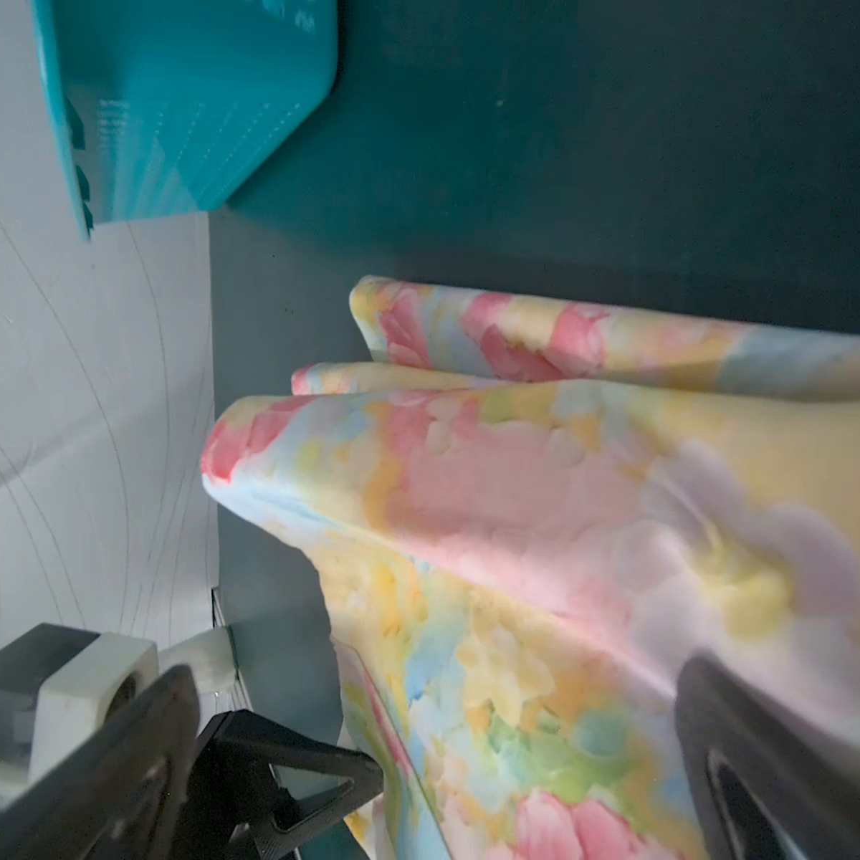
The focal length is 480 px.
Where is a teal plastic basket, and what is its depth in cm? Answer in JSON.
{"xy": [180, 84], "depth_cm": 17.8}
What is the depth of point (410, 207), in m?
0.182
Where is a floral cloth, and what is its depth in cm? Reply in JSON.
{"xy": [572, 497], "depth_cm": 9.8}
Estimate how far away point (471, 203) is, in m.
0.152
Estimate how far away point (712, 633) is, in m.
0.080
